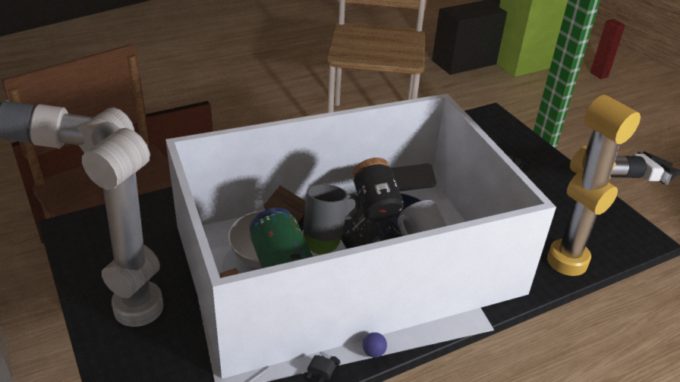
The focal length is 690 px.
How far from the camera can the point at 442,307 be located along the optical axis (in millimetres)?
1244

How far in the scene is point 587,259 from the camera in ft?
4.463

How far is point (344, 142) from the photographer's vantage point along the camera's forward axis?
4.709 feet

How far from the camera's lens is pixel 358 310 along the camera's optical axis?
1161 mm

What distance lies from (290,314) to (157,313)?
27.9cm

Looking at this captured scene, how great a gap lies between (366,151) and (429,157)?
0.545 ft

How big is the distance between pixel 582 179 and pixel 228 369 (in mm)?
719

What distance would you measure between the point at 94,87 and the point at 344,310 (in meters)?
1.447

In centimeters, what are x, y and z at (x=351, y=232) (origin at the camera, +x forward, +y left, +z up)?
(133.1, -2.1, -8.0)

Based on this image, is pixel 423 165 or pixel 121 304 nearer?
pixel 121 304

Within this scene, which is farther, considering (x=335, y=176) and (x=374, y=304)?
(x=335, y=176)

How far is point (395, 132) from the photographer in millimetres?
1468

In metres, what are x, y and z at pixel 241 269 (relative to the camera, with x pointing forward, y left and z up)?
(1.335, 0.191, -0.153)

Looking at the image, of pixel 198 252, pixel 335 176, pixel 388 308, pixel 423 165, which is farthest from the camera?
pixel 335 176

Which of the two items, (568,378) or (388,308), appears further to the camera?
(568,378)

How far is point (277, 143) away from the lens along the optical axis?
54.06 inches

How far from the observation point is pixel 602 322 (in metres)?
2.520

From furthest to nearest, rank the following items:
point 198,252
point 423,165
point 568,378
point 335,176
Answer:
1. point 568,378
2. point 335,176
3. point 423,165
4. point 198,252

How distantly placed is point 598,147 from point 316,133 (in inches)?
21.16

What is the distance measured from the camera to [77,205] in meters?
2.195

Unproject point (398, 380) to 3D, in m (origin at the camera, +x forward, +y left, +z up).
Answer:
(2.280, -0.196, -0.630)

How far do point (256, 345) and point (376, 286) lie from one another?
22.0cm

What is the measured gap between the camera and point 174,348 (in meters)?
1.187
